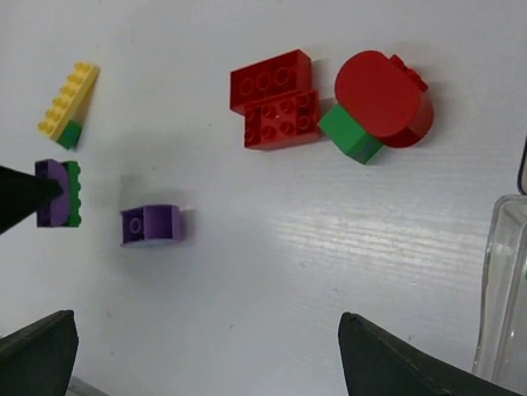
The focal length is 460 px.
Verify: TCP axis passes within 4.9 cm of the green lego seen at 337,125.
1) Yes
2) No

2) No

Left or right: where is the purple lego seen at 155,225 relative to the jaws?
1) left
2) right

1) left

